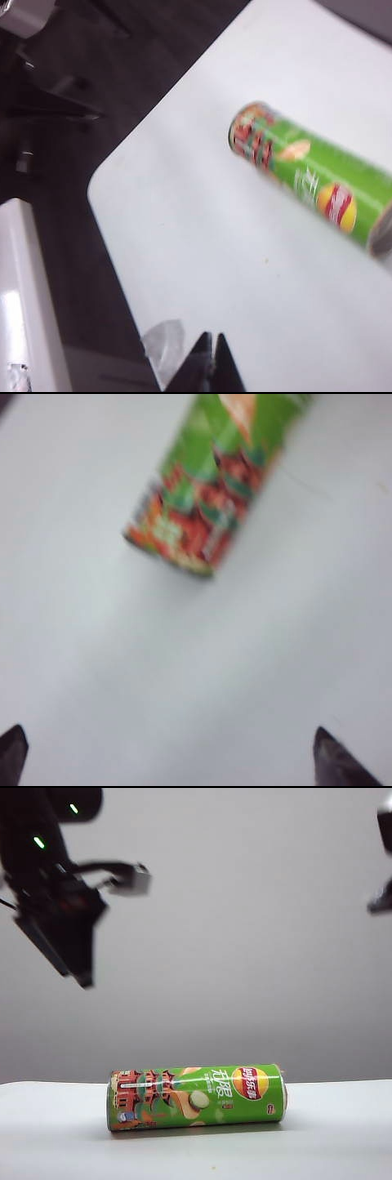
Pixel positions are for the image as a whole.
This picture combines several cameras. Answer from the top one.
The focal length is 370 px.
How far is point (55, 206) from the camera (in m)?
1.966
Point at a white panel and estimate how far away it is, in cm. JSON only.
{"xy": [14, 311], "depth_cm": 47.4}
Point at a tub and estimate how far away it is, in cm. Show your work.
Pixel: (324, 175)
Endpoints: (306, 204), (337, 146)
Span in the image = √((337 − 306)² + (204 − 146)²) = 66 px
Physical span ≈ 6.2 cm
Distance = focal length × physical span ÷ span in the image = 370 × 6.2 ÷ 66 = 34.8 cm
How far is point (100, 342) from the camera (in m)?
1.438
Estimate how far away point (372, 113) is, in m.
0.406
